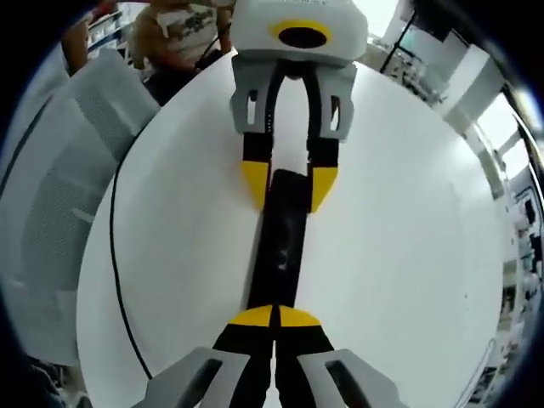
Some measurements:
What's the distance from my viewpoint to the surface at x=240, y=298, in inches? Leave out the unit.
5.6
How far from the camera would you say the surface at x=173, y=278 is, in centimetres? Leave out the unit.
13.9
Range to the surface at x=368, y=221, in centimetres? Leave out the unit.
17.8
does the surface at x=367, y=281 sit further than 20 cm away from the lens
no
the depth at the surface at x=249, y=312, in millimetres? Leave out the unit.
92
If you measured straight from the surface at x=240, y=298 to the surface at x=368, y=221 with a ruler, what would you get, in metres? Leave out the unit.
0.152
